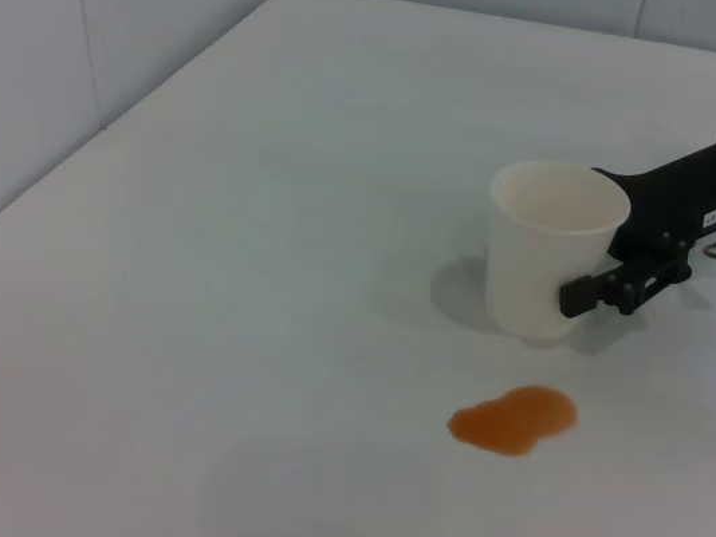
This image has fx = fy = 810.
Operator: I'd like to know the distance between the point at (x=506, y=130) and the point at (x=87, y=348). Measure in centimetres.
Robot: 39 centimetres
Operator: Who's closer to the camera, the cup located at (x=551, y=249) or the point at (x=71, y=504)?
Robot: The point at (x=71, y=504)
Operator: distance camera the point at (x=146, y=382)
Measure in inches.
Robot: 17 inches
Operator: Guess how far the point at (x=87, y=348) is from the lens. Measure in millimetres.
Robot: 438 millimetres
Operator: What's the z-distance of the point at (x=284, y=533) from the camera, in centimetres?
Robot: 36 centimetres
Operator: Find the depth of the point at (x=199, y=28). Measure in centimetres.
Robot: 75 centimetres
